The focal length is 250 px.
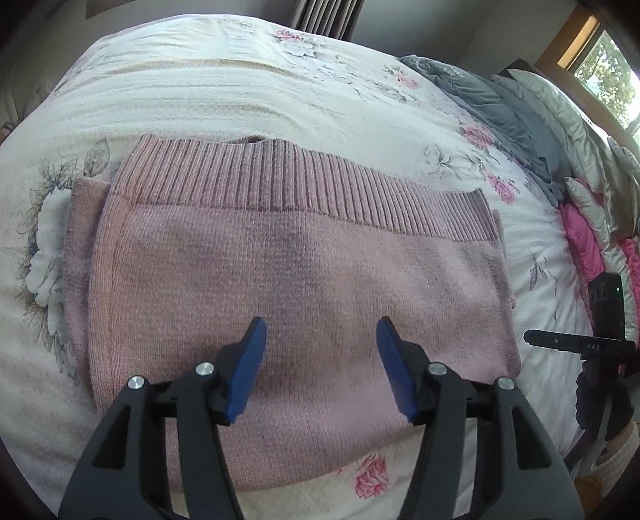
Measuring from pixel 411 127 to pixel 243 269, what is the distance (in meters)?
0.405

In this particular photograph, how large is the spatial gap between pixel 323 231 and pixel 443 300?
14.0 centimetres

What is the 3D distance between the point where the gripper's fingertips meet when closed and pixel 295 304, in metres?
0.031

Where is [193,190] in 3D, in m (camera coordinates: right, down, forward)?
(-0.098, -0.055, 0.164)

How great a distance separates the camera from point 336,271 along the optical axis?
175 mm

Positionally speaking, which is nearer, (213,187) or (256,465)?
(256,465)

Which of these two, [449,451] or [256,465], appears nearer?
[449,451]

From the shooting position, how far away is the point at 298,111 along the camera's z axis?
0.279m

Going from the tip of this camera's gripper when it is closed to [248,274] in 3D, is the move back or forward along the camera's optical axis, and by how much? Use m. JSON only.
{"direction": "forward", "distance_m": 0.023}

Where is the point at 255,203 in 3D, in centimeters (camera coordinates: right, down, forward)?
(-4.9, -4.4, 17.5)

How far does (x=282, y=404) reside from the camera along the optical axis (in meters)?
0.139

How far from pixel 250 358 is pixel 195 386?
29 mm

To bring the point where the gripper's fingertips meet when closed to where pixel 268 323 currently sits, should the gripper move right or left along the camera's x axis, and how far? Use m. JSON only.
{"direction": "left", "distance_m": 0.032}

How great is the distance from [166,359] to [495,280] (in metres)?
0.356

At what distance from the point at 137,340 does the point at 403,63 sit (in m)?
1.075

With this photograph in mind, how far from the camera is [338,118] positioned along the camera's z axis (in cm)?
31.3

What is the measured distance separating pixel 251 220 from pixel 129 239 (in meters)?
0.090

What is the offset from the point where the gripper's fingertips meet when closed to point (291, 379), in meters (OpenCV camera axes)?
(-0.019, 0.041, 0.015)

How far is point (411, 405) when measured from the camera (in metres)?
0.067

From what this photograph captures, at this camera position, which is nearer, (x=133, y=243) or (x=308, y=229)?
(x=133, y=243)

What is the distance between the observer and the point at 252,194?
178 millimetres

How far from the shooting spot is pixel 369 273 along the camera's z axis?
0.186m

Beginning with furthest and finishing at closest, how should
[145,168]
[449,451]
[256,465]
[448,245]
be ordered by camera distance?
1. [448,245]
2. [145,168]
3. [256,465]
4. [449,451]

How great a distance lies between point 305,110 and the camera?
0.287m

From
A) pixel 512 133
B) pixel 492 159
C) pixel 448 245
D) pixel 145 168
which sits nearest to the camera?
pixel 145 168

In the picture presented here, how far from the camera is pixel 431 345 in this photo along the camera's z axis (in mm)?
200

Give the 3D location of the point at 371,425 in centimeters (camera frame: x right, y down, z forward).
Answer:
(3.8, 12.6, 15.7)
